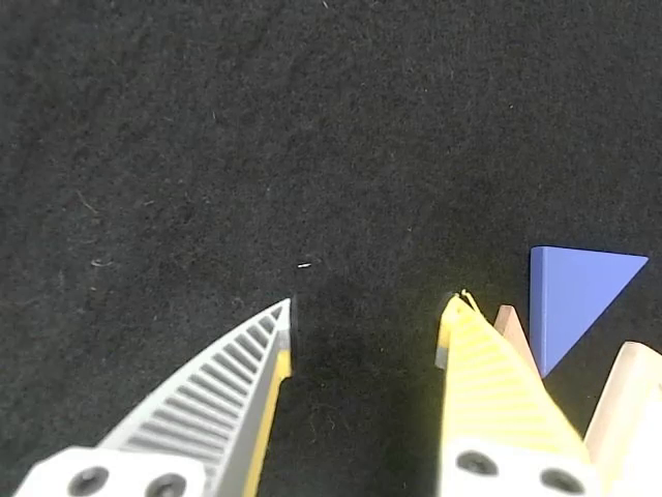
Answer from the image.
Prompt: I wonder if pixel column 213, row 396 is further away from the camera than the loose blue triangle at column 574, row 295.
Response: no

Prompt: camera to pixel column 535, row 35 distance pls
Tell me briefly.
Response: 7.3 inches.

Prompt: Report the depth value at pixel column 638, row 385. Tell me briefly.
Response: 6.7 inches.

